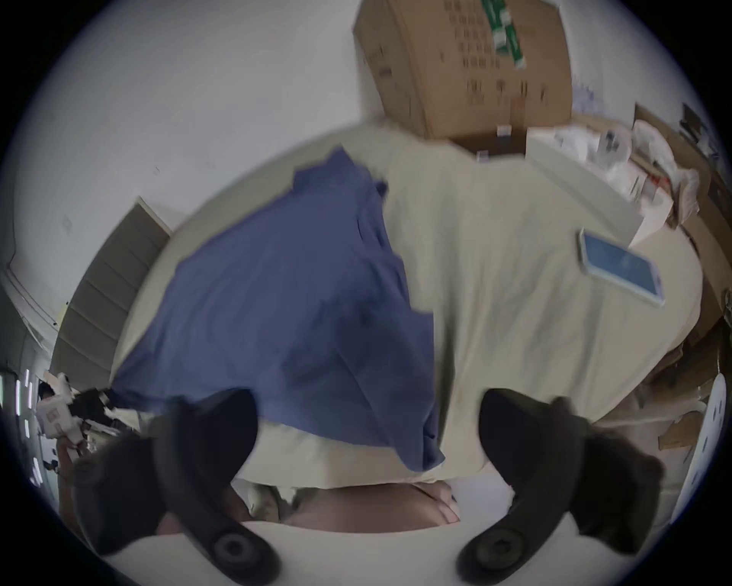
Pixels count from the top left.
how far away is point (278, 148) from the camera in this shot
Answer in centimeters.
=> 87.8 centimeters.
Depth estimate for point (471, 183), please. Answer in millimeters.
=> 293 millimeters.
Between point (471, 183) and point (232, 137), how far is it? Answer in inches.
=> 44.5 inches.
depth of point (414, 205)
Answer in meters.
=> 0.297 meters.
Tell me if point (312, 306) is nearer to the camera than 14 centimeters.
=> Nope.
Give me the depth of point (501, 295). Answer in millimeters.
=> 186 millimeters.
